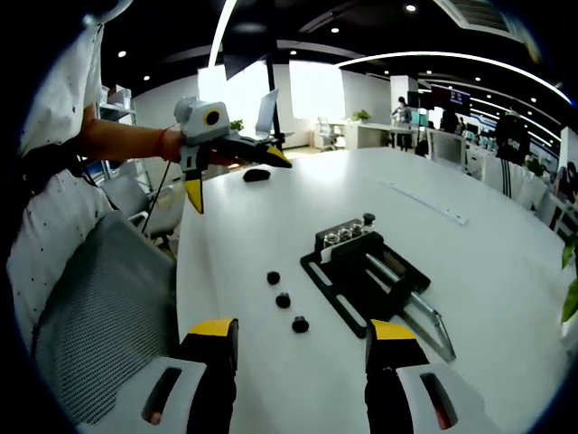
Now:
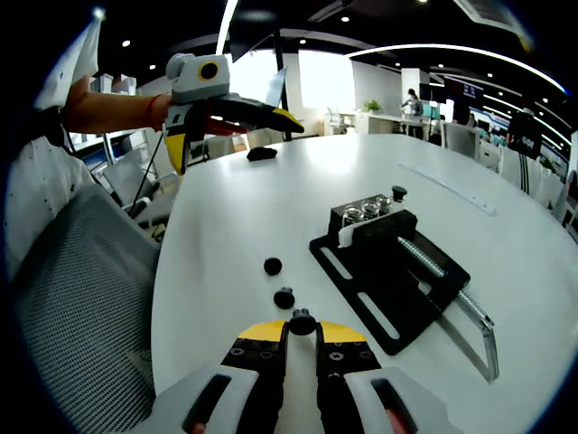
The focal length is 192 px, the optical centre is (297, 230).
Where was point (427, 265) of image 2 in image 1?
[387, 274]
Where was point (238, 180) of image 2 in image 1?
[236, 201]
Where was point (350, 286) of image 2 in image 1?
[331, 290]
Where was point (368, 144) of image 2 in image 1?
[354, 163]
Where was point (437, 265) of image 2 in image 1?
[395, 273]
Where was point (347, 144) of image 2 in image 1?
[334, 163]
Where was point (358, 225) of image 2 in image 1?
[336, 246]
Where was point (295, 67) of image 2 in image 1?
[286, 78]
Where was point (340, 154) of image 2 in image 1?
[328, 173]
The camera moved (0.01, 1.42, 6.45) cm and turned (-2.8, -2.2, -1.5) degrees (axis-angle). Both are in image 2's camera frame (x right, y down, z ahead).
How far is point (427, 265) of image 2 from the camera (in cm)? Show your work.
Match in image 1: (387, 274)
Lens distortion: too large to triangulate
Depth ≈ 13.8 cm
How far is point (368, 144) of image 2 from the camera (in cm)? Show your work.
Match in image 1: (354, 163)
Lens distortion: too large to triangulate
Depth ≈ 67.0 cm
